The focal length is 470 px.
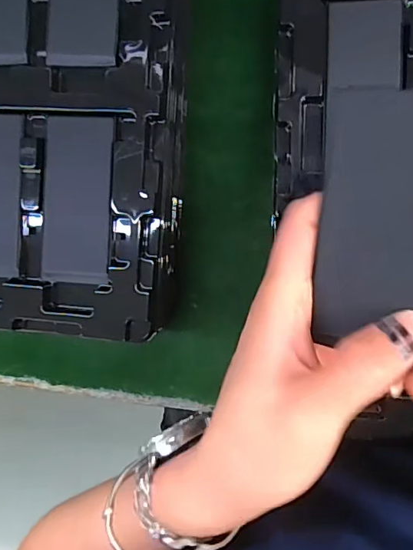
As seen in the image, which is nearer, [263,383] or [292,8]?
[263,383]

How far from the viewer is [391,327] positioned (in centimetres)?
16.4

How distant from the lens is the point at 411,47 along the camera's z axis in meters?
0.258

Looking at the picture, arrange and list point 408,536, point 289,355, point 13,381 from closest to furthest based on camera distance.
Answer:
point 289,355, point 408,536, point 13,381

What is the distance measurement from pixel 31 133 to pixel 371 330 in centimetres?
23.0

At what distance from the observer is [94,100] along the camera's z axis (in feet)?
0.900

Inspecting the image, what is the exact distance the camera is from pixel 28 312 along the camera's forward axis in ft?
0.973

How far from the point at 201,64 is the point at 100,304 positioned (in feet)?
0.576

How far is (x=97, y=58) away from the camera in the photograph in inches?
10.73

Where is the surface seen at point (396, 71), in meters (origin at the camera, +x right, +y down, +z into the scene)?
(0.111, -0.118, 0.261)

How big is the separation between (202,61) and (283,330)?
0.218 m

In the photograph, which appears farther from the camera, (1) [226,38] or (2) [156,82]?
(1) [226,38]

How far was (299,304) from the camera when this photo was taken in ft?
0.597

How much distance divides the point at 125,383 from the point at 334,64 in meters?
0.255

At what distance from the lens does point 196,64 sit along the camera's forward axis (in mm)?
316

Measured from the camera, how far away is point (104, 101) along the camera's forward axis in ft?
0.898

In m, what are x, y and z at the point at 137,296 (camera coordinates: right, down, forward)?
(-0.040, 0.012, 0.280)

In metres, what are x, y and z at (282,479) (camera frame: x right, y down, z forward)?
(0.028, 0.074, 0.177)

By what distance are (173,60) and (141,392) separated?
0.739 feet

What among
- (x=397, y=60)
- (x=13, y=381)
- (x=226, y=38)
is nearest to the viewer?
(x=397, y=60)

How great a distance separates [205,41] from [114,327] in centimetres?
20.0

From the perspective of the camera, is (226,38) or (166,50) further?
(226,38)

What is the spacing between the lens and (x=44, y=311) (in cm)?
29.3
